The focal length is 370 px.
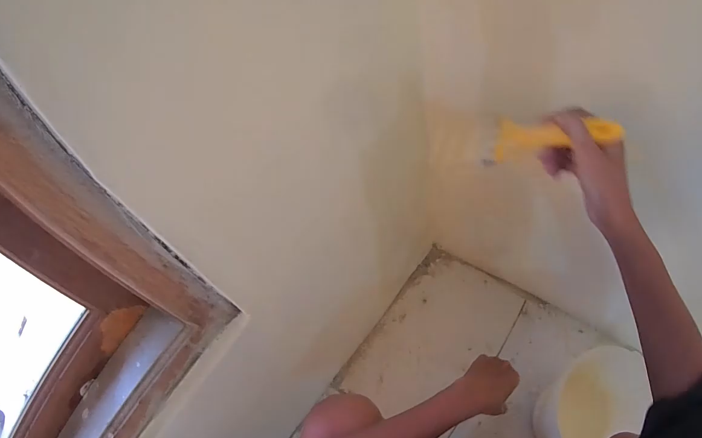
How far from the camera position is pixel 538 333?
2.313 ft

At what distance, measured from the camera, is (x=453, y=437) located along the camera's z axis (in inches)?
24.20

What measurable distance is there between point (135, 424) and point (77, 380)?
3.26 inches

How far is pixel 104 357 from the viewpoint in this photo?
12.87 inches

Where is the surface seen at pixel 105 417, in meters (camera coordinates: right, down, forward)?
(-0.267, 0.207, 0.292)

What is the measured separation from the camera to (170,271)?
28.9cm

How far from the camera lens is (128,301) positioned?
330 mm

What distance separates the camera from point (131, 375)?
0.319 meters

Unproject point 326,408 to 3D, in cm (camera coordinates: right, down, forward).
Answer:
(-2.9, 22.2, 39.6)

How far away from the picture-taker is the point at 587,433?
52.0cm

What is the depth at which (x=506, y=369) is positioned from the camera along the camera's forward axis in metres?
0.418

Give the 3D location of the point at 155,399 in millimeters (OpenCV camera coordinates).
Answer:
(-214, 191, 327)

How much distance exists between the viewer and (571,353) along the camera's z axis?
657 mm
